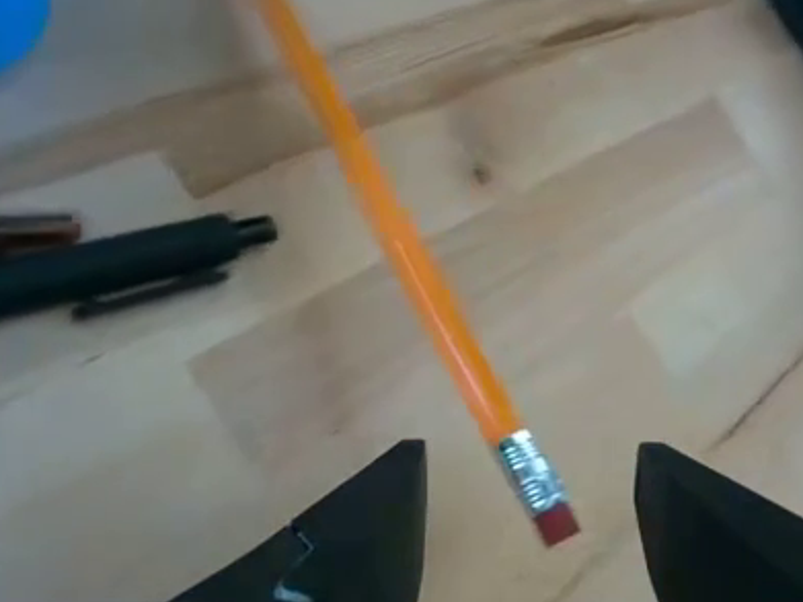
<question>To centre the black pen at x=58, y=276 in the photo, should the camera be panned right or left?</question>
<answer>Left</answer>
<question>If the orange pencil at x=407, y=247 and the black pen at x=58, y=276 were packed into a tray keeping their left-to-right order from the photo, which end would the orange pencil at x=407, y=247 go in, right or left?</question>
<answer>Right</answer>
